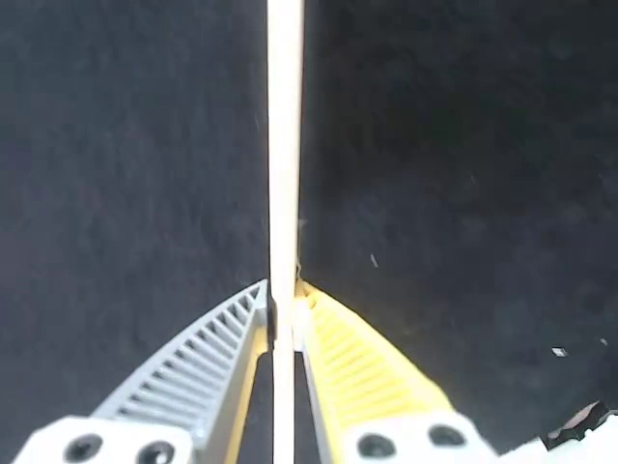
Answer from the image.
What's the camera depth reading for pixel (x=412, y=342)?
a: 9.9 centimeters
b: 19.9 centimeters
b
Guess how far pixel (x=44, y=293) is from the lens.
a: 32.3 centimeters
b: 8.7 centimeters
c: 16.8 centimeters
c
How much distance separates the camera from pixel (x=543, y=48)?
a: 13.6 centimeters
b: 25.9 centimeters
a
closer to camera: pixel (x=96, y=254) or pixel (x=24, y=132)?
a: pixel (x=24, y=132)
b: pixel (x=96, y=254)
a
